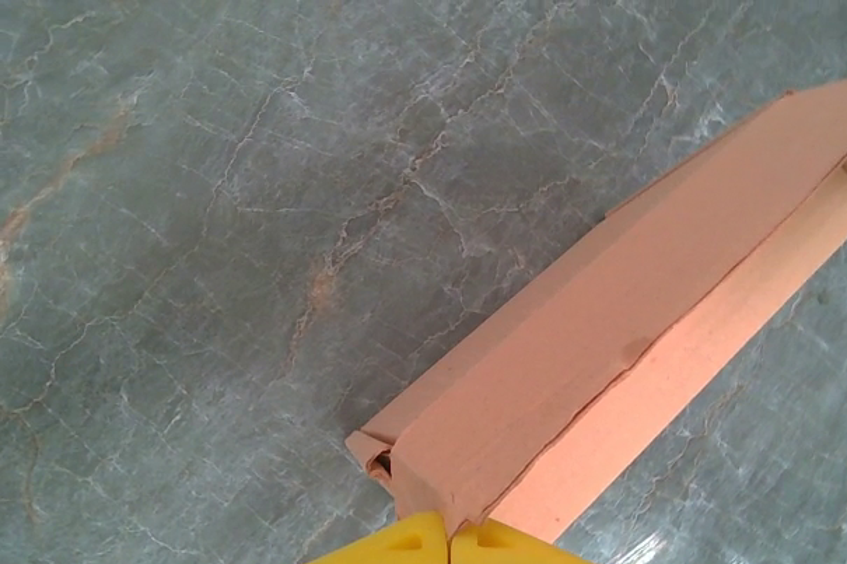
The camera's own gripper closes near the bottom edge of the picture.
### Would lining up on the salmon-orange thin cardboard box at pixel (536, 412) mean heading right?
Yes

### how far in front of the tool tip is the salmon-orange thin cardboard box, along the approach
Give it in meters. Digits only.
0.011

